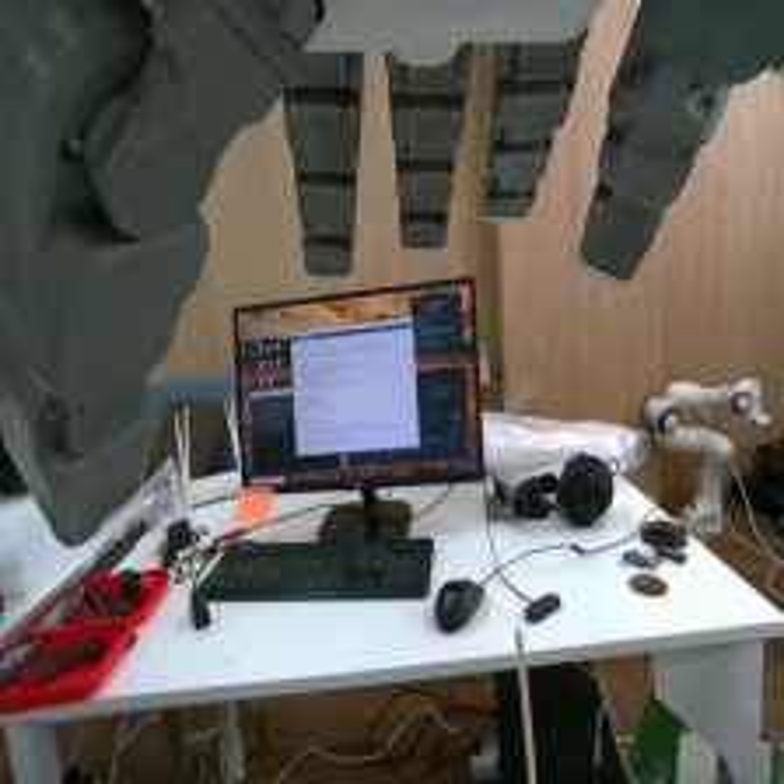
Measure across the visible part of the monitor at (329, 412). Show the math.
Real size ≈ 51.8 cm
Endpoints: (239, 418), (476, 404)
Size in pixels = √((476 - 239)² + (418 - 404)²) = 237 px
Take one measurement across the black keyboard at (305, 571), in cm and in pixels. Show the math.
Real size ≈ 42.1 cm
Endpoints: (211, 573), (428, 569)
Size in pixels = √((428 - 211)² + (573 - 569)²) = 217 px
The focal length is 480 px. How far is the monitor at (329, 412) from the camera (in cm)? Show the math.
Depth = focal length · real size / size in pixels = 480 · 51.8 / 237 = 104.9 cm
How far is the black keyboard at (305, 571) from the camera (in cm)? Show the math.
Depth = focal length · real size / size in pixels = 480 · 42.1 / 217 = 93.1 cm
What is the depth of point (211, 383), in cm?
251.8
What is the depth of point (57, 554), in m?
1.015
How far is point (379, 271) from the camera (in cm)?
266.1
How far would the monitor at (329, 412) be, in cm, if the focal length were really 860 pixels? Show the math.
Depth = focal length · real size / size in pixels = 860 · 51.8 / 237 = 188.0 cm
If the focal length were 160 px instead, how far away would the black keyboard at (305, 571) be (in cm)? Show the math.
Depth = focal length · real size / size in pixels = 160 · 42.1 / 217 = 31.0 cm
